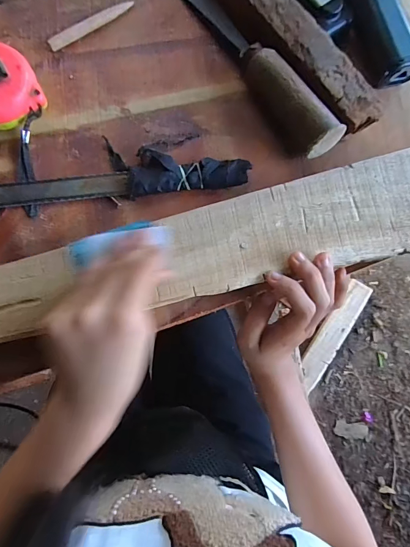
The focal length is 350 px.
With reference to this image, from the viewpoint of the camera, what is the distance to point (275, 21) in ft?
1.058

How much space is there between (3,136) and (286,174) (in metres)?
0.251

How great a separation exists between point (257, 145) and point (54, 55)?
202 mm

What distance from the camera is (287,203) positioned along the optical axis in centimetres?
29.9

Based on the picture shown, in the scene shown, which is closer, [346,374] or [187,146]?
[187,146]

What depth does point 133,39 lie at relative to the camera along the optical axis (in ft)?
1.099

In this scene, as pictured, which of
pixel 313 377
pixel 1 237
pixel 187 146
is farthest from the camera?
pixel 313 377

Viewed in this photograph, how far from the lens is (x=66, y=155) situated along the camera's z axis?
11.99 inches

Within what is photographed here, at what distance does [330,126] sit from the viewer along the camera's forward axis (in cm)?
29.5

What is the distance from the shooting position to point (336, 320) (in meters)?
1.204

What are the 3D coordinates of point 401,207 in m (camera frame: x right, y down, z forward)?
(0.168, -0.056, 0.312)

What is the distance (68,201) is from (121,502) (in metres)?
0.243

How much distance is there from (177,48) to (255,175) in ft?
0.479

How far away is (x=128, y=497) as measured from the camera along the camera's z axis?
257 millimetres

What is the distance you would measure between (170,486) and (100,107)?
1.099ft

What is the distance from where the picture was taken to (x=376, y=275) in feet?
4.217

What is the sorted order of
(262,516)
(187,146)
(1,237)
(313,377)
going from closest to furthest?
(262,516) < (1,237) < (187,146) < (313,377)

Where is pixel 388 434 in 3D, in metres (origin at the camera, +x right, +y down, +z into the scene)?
(0.611, 0.539, 1.172)

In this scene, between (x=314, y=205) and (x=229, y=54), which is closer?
(x=314, y=205)

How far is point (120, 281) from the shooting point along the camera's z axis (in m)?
0.222

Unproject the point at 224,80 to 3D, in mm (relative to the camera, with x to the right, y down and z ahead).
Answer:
(18, -180, 339)

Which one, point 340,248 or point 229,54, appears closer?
point 340,248
